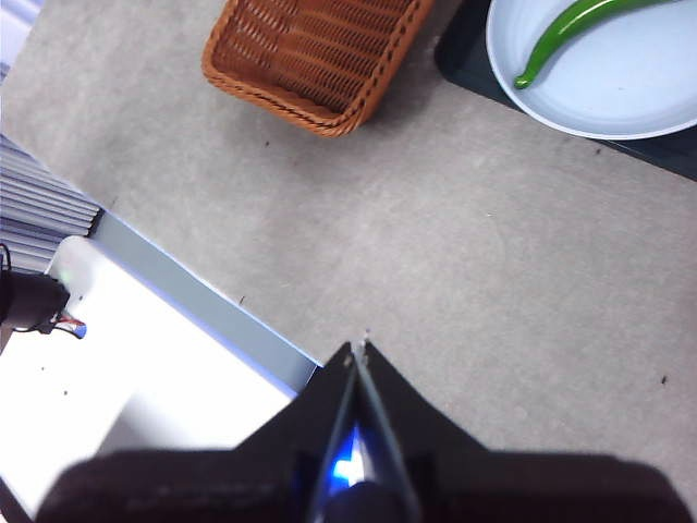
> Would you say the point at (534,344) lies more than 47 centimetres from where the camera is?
no
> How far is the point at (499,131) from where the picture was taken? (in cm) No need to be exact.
40
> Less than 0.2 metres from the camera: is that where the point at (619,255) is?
no
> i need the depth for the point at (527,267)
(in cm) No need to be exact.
37
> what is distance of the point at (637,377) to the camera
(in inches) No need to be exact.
13
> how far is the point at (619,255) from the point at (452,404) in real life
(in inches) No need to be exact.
6
